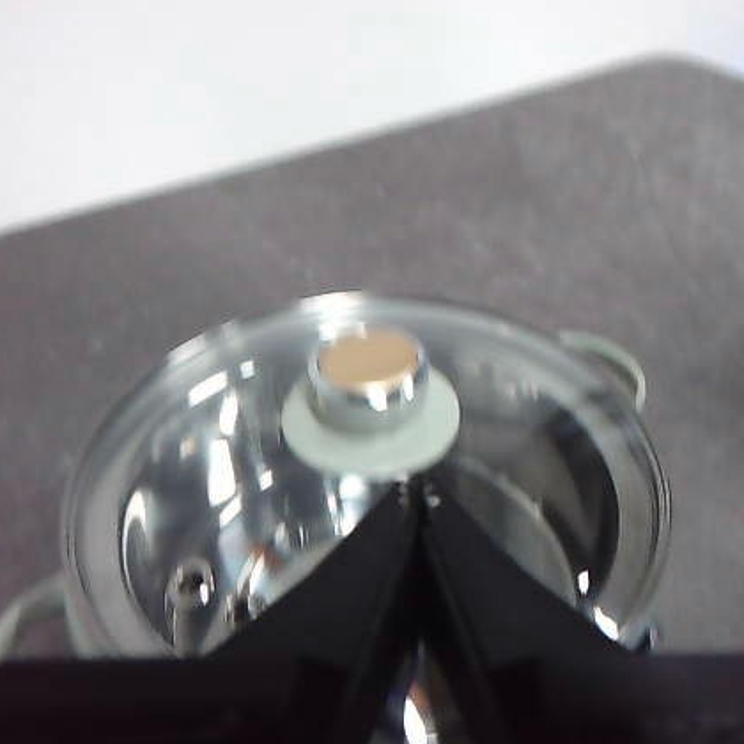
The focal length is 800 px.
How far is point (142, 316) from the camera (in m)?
0.647
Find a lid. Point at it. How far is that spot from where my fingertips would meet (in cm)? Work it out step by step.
Where the fingertips would meet: pixel (416, 502), depth ≈ 13.3 cm
Lid: pixel (248, 454), depth ≈ 39.5 cm
Ahead = object depth − fingertip depth = 39.5 − 13.3 = 26.2 cm
Right of the fingertips ≈ -8.3 cm
Down from the fingertips ≈ 3.0 cm
Distance = √(ahead² + right² + down²) = √(26.2² + (-8.3)² + 3.0²) = 27.6 cm
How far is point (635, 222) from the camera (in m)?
0.745
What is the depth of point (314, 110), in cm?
88.7
